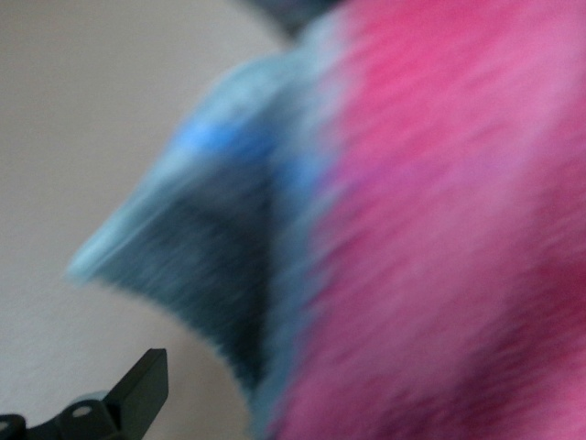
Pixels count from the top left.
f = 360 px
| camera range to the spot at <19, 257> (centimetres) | 27.9 |
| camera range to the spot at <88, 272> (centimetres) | 29.4 |
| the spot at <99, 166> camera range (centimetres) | 33.0 |
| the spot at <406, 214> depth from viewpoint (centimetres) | 11.8 |
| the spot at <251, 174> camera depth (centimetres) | 13.3 |
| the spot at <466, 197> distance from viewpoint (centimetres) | 11.8 |
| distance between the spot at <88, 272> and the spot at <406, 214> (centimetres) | 27.7 |
